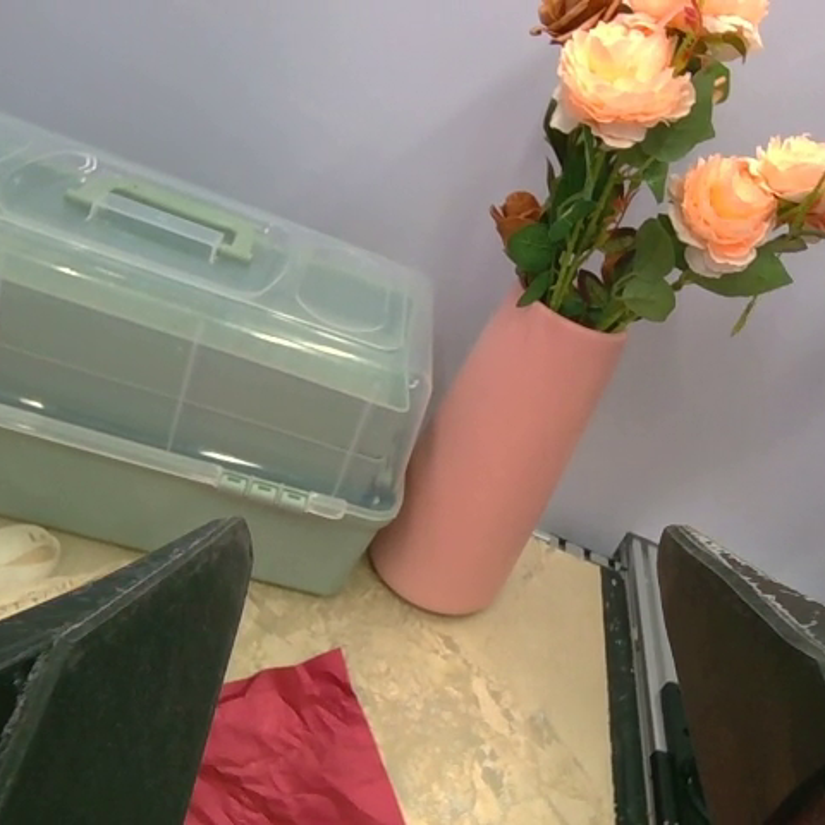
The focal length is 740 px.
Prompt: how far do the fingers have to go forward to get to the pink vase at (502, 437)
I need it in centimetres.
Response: approximately 26 centimetres

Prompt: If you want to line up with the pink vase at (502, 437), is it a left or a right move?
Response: right

